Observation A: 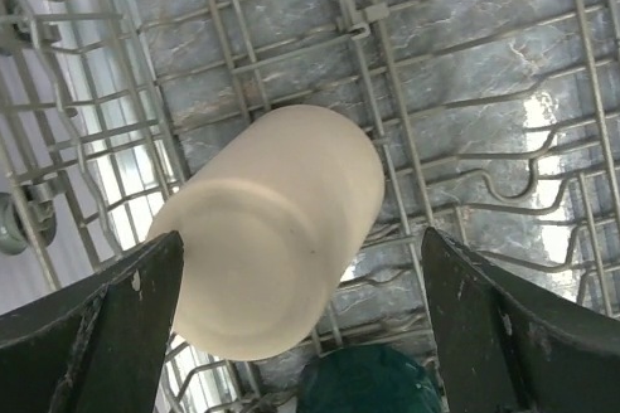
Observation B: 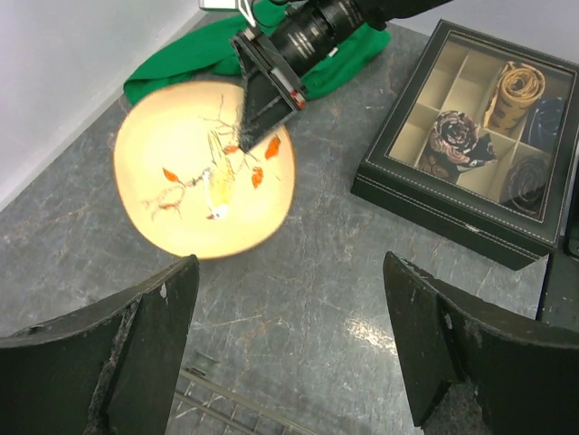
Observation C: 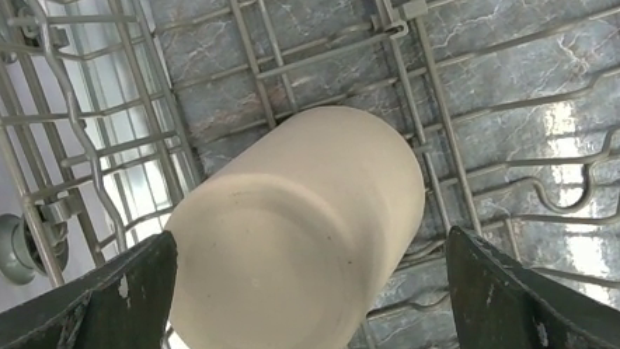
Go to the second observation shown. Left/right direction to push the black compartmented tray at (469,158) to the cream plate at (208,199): left.
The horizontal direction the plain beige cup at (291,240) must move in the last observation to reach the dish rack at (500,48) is right.
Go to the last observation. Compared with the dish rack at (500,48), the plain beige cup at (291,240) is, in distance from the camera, closer.
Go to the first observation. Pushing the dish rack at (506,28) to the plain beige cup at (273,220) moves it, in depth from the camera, closer
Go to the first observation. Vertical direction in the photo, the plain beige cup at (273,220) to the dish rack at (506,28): up.
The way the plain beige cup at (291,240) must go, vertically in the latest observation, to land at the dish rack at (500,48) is up.
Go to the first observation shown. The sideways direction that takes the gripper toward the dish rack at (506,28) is right.
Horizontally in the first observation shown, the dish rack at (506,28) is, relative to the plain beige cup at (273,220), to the right.
